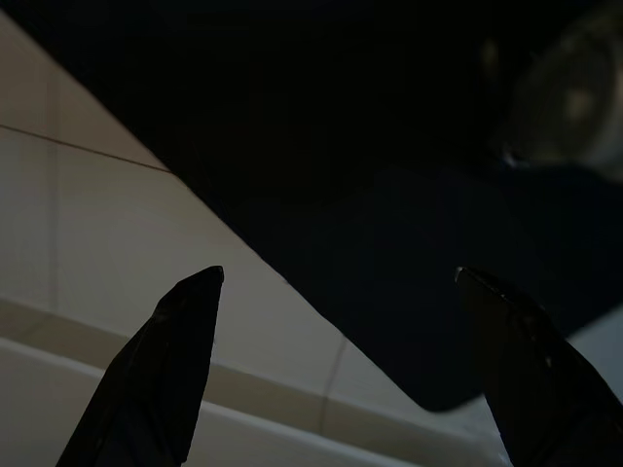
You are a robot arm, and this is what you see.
Between point (511, 413) and point (100, 428), the one that comes first in depth is point (100, 428).
The depth at point (194, 279) is 10 centimetres.
From the viewpoint of this photo, point (583, 426) is 6 centimetres away.
In camera coordinates, point (167, 307) has a depth of 8 centimetres.
By my estimate, point (526, 377) is 8 centimetres from the camera.
Point (194, 279) lies at a distance from point (100, 428) of about 4 centimetres.
From the lens, point (207, 331) is about 10 centimetres away.
